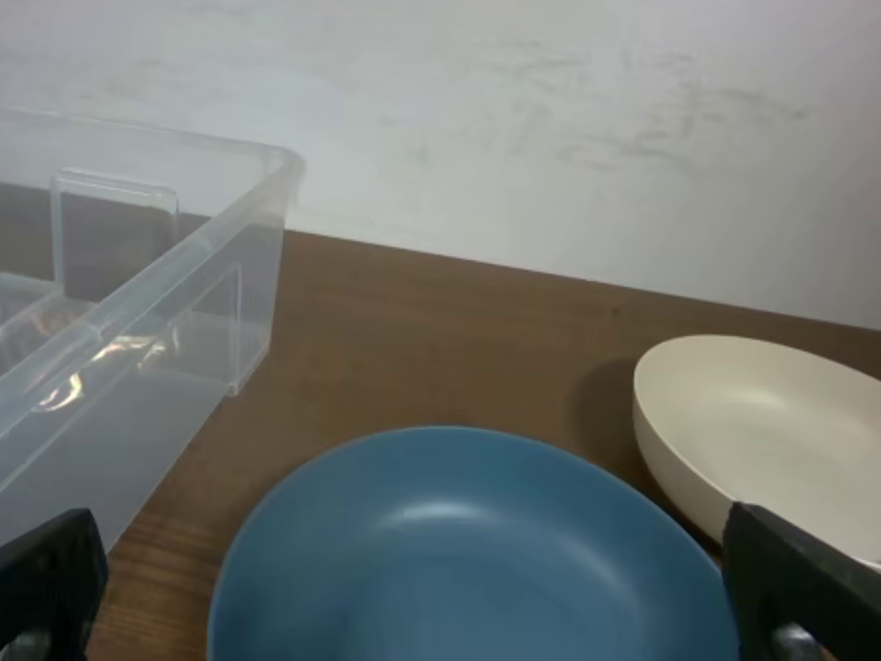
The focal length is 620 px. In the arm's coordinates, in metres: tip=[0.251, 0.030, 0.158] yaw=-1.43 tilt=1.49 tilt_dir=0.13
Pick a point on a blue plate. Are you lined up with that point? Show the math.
Blue plate: at (452, 557)
Going straight down, the gripper lands: below the picture
Gap right in the picture ≈ 0.046 m
Gap up in the picture ≈ 0.143 m
Picture right, in the arm's axes = (cos(yaw), sin(yaw)) = (cos(-1.43), sin(-1.43)) = (0.140, -0.990)
Picture up, in the arm's axes = (-sin(yaw), cos(yaw)) = (0.990, 0.140)
Move = gap right × picture right + gap up × picture up = 0.046 × (0.140, -0.990) + 0.143 × (0.990, 0.140) = (0.148, -0.026) m
Goal = tip + move = (0.251, 0.030) + (0.148, -0.026) = (0.399, 0.004) m
Length of the move = √(0.148² + (-0.026)²) = 0.150 m
Lined up (within 0.02 m)? 0.150 ≥ 0.02, so no
